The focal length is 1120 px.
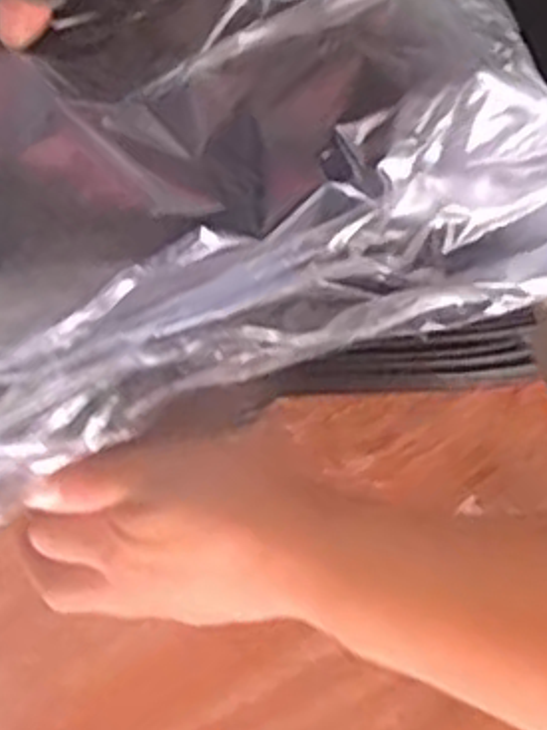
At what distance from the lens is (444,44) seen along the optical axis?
0.442 meters

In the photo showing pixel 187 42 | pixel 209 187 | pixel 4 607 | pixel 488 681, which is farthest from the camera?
pixel 4 607

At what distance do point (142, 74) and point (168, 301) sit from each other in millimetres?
104

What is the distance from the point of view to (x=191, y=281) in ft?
1.199

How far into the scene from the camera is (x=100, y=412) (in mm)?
361

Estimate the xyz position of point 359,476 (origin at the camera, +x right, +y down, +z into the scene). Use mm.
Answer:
(36, 47, 500)

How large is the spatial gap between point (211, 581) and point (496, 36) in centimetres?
24.0

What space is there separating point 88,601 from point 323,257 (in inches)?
6.05

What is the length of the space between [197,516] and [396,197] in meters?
0.131

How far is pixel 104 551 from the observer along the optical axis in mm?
399

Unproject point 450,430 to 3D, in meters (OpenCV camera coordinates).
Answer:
(0.076, 0.027, 0.501)

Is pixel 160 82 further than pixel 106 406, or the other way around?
pixel 160 82

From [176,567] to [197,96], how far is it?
16.4cm

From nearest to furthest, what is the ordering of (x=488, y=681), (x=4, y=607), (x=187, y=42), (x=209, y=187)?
(x=488, y=681)
(x=209, y=187)
(x=187, y=42)
(x=4, y=607)

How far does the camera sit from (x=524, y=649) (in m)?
0.327

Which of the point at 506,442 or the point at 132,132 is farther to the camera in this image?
the point at 506,442

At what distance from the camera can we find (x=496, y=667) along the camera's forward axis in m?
0.330

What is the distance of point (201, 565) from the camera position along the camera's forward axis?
38.3 centimetres

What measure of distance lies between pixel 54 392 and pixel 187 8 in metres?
0.165

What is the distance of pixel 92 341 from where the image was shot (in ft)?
1.174

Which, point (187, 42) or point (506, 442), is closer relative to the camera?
point (187, 42)

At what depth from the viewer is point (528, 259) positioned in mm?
434

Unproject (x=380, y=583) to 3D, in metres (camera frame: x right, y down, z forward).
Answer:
(0.032, 0.065, 0.356)
